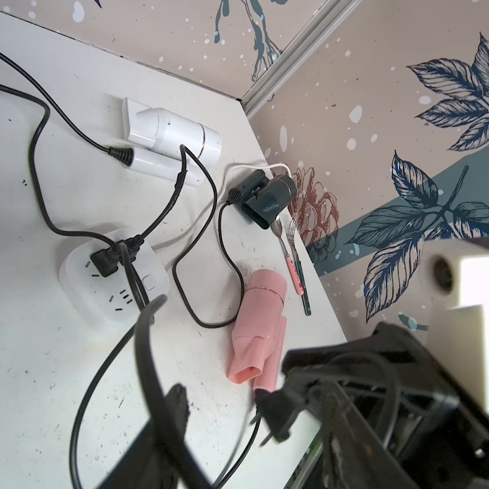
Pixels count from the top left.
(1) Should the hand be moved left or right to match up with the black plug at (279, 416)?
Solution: Right.
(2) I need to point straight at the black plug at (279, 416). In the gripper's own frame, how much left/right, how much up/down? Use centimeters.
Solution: Right by 1.7 cm / down by 7.8 cm.
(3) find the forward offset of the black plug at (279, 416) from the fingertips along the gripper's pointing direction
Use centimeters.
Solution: 4.2 cm.
